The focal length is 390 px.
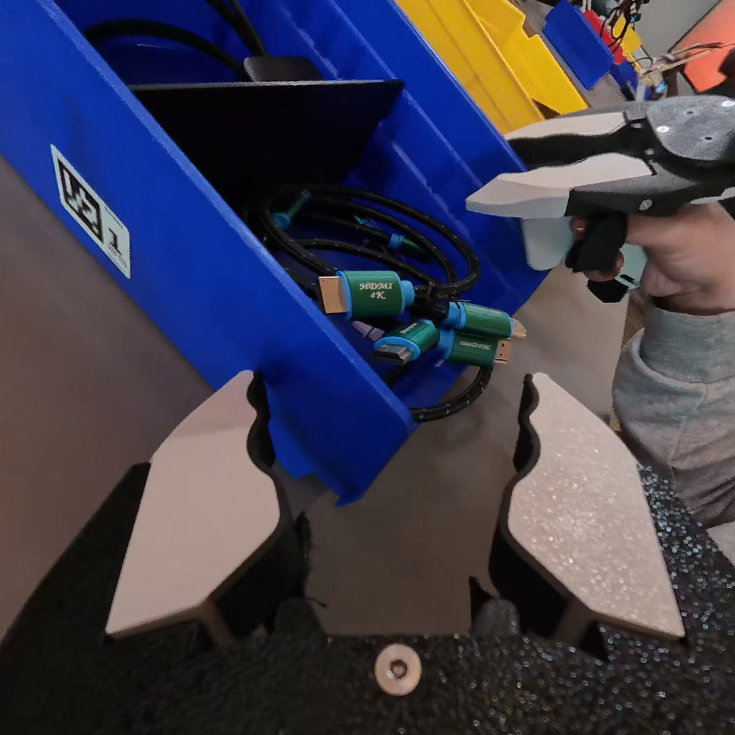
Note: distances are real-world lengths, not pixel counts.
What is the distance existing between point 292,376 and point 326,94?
0.16 m

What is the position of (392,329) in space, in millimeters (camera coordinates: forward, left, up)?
(178, -12, 15)

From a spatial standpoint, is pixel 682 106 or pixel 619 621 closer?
pixel 619 621

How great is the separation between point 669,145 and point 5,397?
31.5cm

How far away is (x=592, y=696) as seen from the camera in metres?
0.04

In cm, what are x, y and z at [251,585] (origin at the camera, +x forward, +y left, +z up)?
(6.4, 1.9, -3.7)

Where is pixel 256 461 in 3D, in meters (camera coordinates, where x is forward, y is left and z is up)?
(0.090, 0.025, -0.023)

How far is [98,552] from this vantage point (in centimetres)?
6.8

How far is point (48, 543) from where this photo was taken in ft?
0.44

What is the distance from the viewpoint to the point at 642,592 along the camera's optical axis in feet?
0.18

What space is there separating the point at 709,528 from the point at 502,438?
188mm

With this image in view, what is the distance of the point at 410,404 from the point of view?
7.06 inches

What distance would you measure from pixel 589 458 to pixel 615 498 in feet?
0.04

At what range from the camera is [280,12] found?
0.28 meters

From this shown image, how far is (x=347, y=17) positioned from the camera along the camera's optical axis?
26.2 centimetres

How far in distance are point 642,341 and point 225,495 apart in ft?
1.11

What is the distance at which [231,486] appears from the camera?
8.1 centimetres

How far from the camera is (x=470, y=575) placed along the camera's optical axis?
207 millimetres

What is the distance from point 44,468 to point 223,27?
303mm
